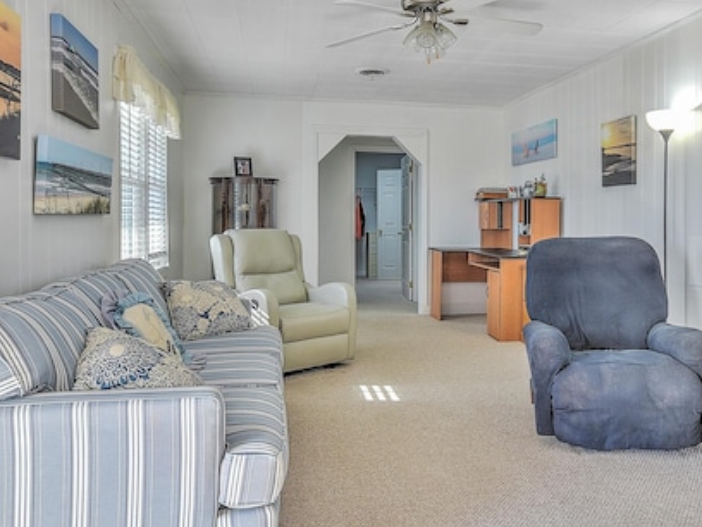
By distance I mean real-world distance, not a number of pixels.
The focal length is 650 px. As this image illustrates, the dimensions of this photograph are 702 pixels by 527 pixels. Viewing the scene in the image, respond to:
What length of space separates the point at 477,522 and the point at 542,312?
140cm

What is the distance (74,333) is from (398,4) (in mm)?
2670

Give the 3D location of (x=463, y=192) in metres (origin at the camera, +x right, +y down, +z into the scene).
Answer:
(1.30, -0.82, 7.39)

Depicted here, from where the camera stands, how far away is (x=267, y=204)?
6.74 metres

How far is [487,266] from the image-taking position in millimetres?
6127

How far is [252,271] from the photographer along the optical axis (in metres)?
4.95

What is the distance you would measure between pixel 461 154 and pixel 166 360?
18.5ft

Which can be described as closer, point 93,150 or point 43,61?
point 43,61

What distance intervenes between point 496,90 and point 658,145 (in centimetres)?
231

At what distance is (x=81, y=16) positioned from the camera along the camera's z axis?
3.29 m

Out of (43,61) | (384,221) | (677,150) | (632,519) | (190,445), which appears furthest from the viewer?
(384,221)

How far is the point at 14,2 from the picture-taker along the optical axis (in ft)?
8.18

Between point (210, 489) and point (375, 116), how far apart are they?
228 inches

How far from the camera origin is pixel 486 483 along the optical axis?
2720 millimetres

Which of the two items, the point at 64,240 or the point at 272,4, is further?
the point at 272,4

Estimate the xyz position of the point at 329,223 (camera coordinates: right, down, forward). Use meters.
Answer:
(-0.28, -0.56, 8.93)

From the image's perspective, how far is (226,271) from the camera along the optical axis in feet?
15.9

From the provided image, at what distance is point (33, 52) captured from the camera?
106 inches

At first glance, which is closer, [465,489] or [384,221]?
[465,489]

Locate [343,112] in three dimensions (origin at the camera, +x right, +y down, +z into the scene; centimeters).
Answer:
(-8, -165, 707)

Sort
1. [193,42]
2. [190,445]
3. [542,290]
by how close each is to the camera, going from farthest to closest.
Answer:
1. [193,42]
2. [542,290]
3. [190,445]

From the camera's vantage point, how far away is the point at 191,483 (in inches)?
70.7

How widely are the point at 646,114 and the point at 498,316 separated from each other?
220 centimetres
